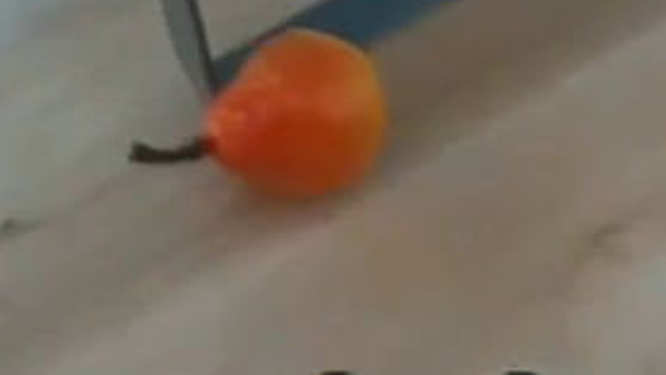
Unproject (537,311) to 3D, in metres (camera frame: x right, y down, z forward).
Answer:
(0.040, 0.024, 0.148)

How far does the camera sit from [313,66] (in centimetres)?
14.9

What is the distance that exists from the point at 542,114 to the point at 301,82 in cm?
5.8

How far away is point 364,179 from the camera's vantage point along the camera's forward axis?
164mm

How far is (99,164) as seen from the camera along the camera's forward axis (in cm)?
16.7

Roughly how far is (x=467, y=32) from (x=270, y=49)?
0.06m

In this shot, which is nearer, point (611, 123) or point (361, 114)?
point (361, 114)

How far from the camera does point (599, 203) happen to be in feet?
0.53

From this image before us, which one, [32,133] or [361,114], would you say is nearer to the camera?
[361,114]

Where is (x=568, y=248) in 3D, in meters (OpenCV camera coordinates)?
(0.048, 0.012, 0.155)

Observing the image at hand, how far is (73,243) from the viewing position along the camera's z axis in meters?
0.16

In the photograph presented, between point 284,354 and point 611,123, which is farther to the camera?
point 611,123

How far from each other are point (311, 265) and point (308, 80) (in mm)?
36

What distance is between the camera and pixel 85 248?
6.16 inches

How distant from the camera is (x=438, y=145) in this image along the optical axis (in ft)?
0.55

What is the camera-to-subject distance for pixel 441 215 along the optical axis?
160mm

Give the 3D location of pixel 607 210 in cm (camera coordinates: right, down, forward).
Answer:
(5.7, 0.5, 16.0)

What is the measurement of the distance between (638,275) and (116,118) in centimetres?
11.4

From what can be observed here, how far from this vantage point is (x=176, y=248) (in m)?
0.16
